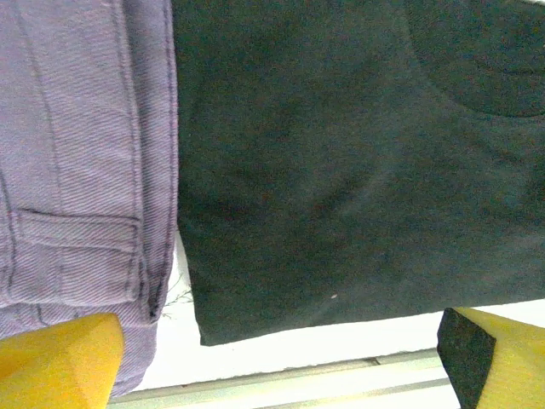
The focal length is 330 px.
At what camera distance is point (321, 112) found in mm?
160

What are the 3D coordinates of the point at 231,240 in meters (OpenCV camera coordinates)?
(-0.022, 0.018, 0.169)

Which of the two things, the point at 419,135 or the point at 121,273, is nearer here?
the point at 121,273

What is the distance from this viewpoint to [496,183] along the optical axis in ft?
0.608

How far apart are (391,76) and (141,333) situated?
0.175 m

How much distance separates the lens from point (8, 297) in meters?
0.138

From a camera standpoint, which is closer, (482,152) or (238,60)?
(238,60)

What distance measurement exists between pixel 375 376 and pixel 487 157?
15.1 cm

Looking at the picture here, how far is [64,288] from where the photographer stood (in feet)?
0.445

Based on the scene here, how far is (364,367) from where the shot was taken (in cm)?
21.5

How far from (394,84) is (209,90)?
9.0 centimetres

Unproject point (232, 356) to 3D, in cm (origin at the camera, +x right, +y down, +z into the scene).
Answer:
(-2.6, 9.1, 19.9)

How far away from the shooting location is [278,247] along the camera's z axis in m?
0.175

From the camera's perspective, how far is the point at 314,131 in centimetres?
16.2

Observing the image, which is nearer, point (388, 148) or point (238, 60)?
point (238, 60)

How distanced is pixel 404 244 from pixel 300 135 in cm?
8.7

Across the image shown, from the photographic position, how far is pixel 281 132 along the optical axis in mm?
161

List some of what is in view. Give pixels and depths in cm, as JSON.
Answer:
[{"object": "shirt", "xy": [358, 153], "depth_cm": 16.8}, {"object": "trousers", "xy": [77, 170], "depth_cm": 12.6}]
